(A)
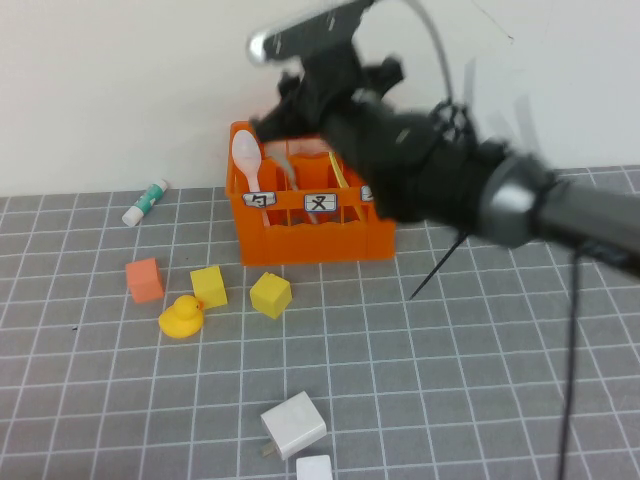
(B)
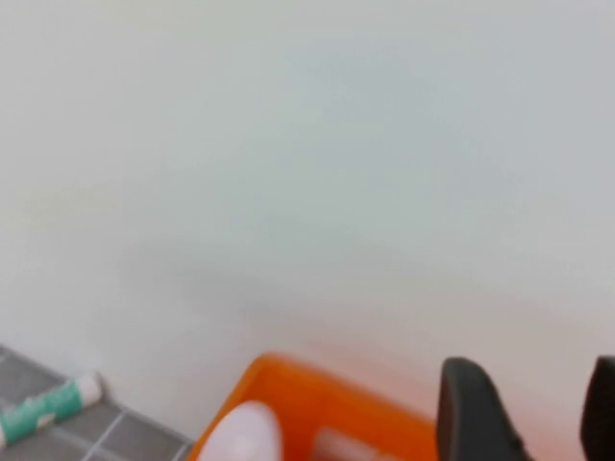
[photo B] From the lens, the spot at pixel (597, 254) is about 23 centimetres away.
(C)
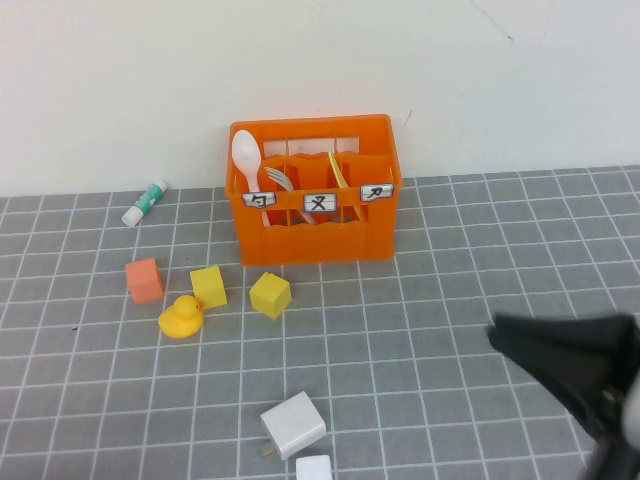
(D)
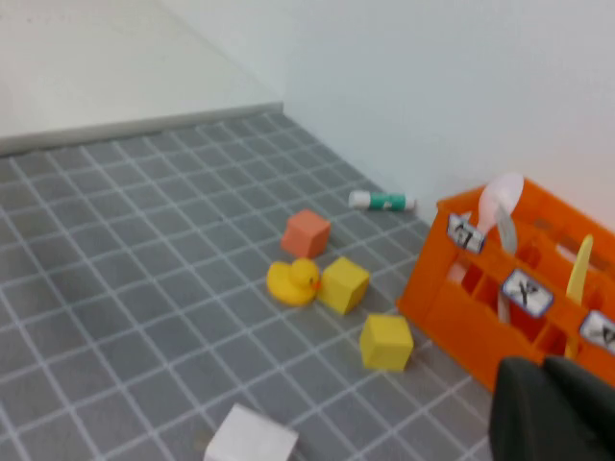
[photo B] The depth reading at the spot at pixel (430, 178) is 24 centimetres.
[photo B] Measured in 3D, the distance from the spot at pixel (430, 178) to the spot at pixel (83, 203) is 18 centimetres.
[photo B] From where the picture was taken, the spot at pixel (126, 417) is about 38 centimetres away.
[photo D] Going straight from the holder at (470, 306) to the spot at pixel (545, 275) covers 8 centimetres.
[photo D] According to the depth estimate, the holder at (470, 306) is 53 centimetres from the camera.
